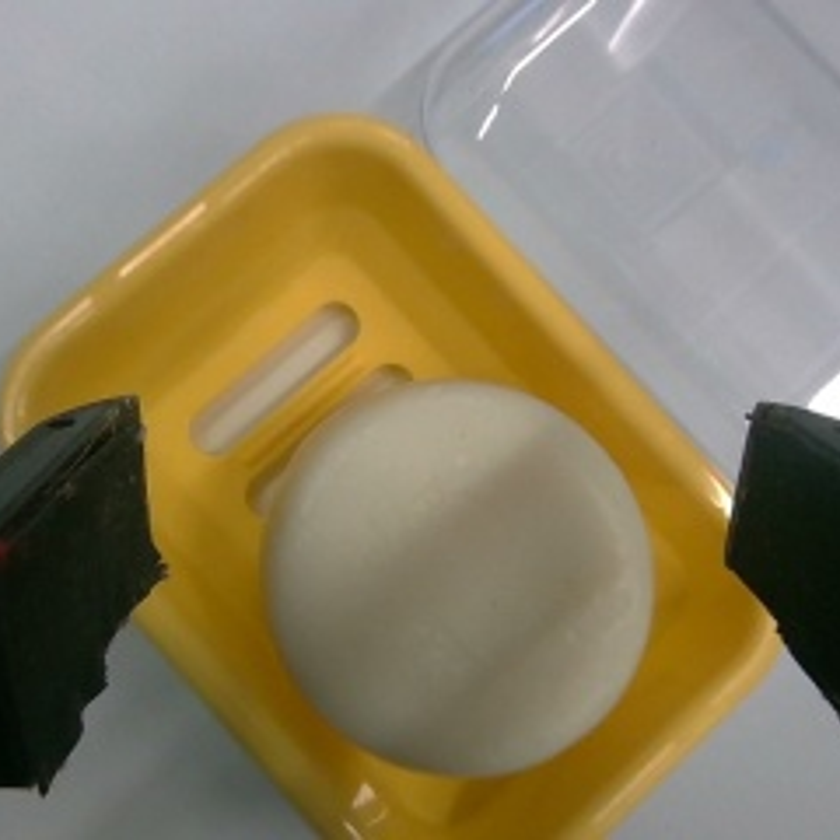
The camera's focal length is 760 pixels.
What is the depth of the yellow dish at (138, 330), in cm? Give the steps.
Physical span ≈ 12.7 cm
Edge pixels: (154, 236), (642, 795)
Span in pixels = sqrt((642 - 154)^2 + (795 - 236)^2) = 742 px
Depth = focal length * physical span / span in pixels = 760 * 12.7 / 742 = 13.0 cm
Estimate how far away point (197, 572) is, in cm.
16.2
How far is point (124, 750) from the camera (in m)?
0.161
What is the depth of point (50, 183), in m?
0.171
